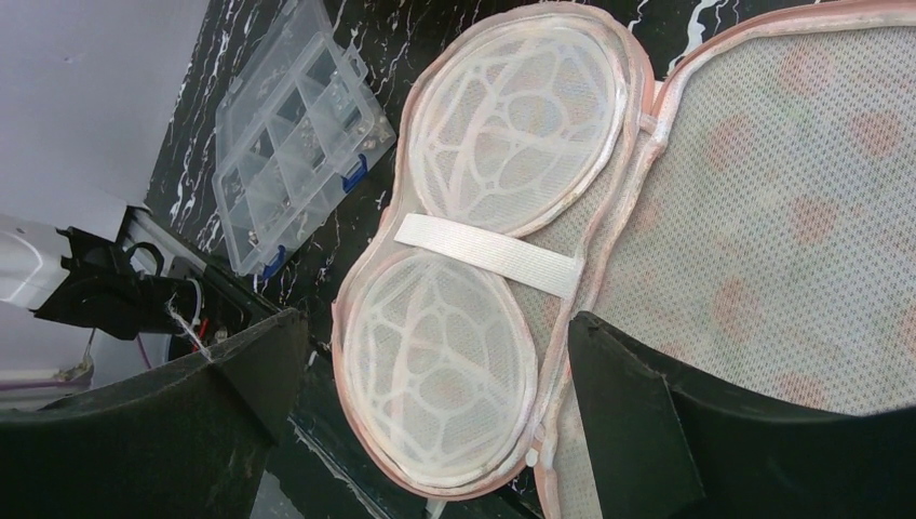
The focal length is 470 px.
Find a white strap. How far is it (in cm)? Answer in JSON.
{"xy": [533, 265], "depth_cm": 26.2}
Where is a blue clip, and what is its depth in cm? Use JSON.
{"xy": [361, 172], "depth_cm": 36.7}
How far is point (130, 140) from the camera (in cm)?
68.1
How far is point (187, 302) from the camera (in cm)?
50.4
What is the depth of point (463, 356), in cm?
30.4
